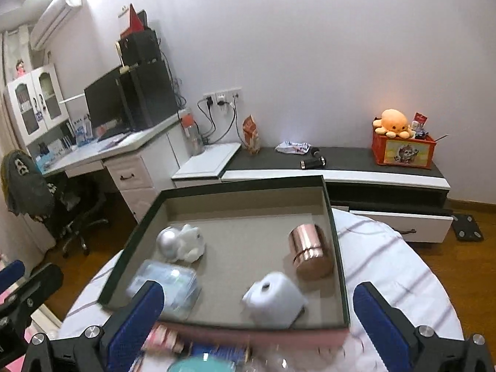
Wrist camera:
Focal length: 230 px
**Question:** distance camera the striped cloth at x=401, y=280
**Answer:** approximately 0.231 m

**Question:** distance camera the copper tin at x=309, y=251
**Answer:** approximately 0.246 m

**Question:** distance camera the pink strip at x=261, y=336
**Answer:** approximately 0.183 m

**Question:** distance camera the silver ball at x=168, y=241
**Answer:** approximately 0.297 m

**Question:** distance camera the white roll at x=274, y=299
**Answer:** approximately 0.196 m

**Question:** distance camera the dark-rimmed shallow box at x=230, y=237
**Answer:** approximately 0.343 m

